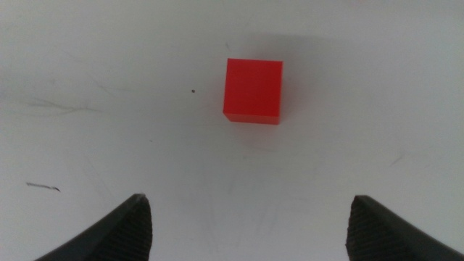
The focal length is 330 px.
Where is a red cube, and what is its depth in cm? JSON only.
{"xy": [252, 91], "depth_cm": 27.7}
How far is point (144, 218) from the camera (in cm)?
11.1
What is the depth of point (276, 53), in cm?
32.9
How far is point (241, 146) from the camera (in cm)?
32.1
